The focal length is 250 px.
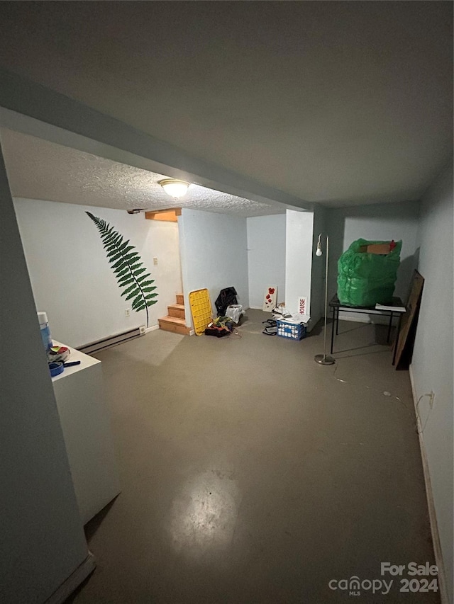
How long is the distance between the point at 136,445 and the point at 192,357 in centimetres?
148

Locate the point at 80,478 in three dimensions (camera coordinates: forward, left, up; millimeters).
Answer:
(1353, 808, -974)

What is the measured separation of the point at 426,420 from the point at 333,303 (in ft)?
5.49

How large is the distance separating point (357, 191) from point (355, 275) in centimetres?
95

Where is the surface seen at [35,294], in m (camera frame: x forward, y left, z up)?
(3.08, 2.40, 0.10)

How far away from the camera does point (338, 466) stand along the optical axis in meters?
1.65

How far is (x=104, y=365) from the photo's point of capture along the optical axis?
3146mm

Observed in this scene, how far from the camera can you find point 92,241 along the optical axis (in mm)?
3537

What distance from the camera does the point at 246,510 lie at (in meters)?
1.41

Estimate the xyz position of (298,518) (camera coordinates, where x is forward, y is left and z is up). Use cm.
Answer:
(135, -39, -120)

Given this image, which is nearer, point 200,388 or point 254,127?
point 254,127

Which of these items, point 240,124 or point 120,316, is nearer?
point 240,124

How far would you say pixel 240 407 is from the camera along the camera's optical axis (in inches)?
89.4

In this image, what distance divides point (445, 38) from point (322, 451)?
83.2 inches

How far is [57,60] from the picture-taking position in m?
0.75

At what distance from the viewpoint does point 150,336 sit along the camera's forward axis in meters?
4.16

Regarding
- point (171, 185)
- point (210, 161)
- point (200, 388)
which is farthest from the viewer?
point (200, 388)

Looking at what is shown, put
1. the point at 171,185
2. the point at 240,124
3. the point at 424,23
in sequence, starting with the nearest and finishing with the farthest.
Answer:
the point at 424,23 → the point at 240,124 → the point at 171,185

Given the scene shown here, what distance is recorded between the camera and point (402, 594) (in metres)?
1.07

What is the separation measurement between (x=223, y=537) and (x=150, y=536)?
15.3 inches

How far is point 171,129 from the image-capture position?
1.21 m

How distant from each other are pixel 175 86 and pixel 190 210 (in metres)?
3.20

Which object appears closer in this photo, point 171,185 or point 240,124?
point 240,124
